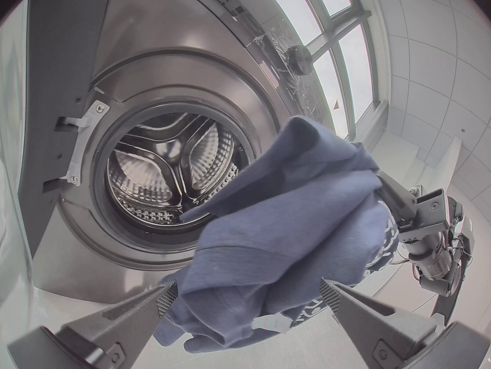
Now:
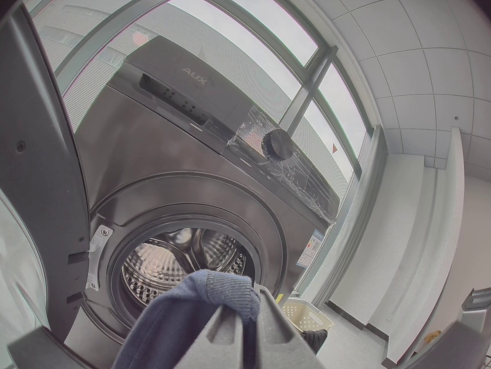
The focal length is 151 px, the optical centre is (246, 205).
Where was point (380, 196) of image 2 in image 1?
hidden
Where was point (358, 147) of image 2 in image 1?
[359, 113]
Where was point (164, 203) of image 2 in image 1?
[173, 81]
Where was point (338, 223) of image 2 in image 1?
hidden
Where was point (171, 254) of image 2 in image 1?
[156, 170]
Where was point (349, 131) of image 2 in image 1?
[356, 95]
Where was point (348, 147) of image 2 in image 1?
[350, 109]
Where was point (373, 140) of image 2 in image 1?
[376, 112]
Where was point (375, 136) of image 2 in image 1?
[379, 110]
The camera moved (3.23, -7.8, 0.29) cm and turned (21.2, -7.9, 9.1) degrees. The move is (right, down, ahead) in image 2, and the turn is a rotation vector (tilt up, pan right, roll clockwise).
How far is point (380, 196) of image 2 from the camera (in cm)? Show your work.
In image 1: hidden, so can't triangulate
Depth ≈ 192.6 cm
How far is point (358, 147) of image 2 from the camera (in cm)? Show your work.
In image 1: (359, 113)
Lens distortion: too large to triangulate
Depth ≈ 188.6 cm
